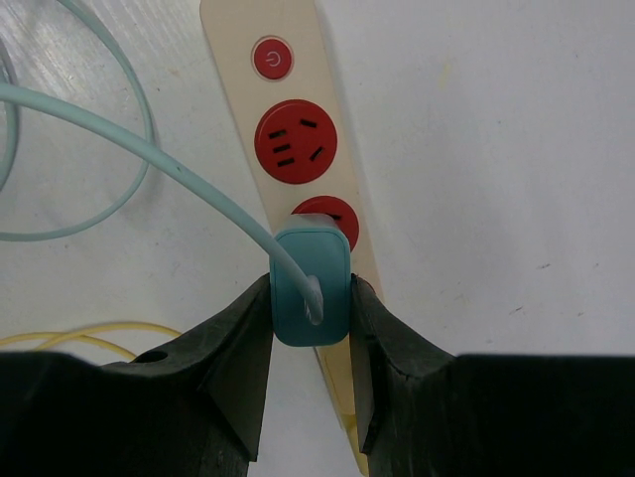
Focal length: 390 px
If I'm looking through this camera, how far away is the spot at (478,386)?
3.2 cm
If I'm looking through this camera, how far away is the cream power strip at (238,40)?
15.4 cm
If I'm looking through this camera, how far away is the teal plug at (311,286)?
12.4 cm
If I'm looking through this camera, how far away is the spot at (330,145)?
17.5 cm
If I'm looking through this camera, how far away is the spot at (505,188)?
24.1 cm
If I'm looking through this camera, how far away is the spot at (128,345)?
21.8 cm
